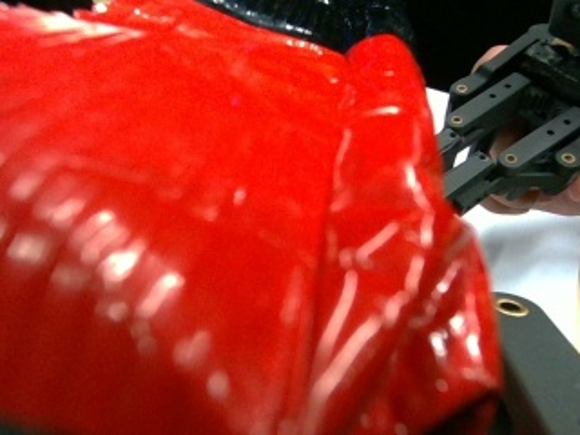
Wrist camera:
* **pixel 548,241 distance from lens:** 0.31 m
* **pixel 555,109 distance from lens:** 0.18 m
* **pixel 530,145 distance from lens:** 0.18 m
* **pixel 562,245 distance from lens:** 0.31 m
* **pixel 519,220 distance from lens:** 0.33 m
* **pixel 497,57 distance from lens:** 0.21 m
